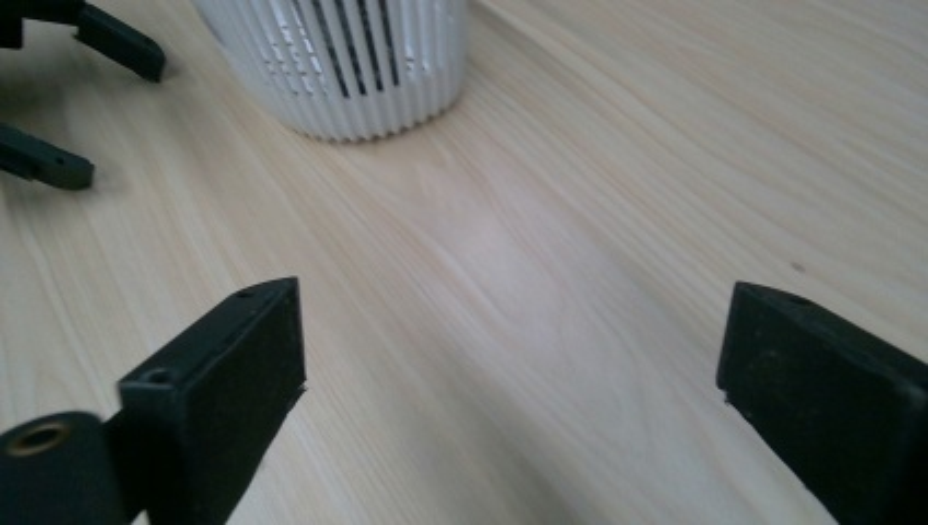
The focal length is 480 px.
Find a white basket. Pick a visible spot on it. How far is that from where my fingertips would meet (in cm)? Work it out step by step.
Where the fingertips would meet: at (500, 290), depth ≈ 11.2 cm
White basket: at (349, 64), depth ≈ 20.2 cm
Forward = object depth - fingertip depth = 20.2 - 11.2 = 9.0 cm
Right of the fingertips ≈ -5.7 cm
Down from the fingertips ≈ -9.1 cm
Straight-line distance = sqrt(forward^2 + right^2 + down^2) = sqrt(9.0^2 + (-5.7)^2 + (-9.1)^2) = 14.0 cm
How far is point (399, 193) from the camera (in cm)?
22.9
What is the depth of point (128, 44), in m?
0.259
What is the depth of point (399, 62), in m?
0.209
